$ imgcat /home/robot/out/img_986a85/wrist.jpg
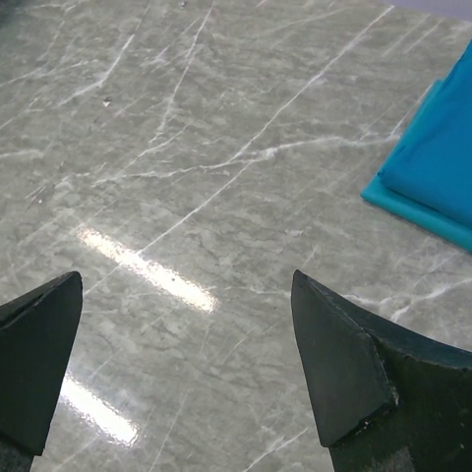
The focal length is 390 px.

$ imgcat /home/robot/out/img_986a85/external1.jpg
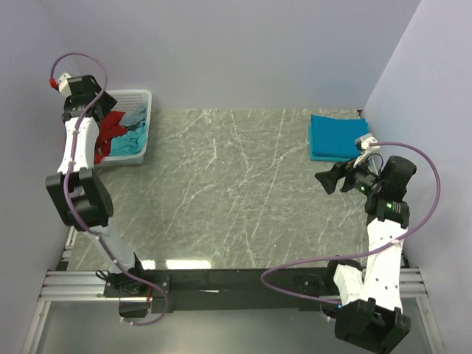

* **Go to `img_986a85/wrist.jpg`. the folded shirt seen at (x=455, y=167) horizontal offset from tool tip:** Right by 24.2cm.
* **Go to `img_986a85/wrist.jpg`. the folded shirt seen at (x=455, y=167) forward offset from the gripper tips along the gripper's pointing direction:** 19.4cm.
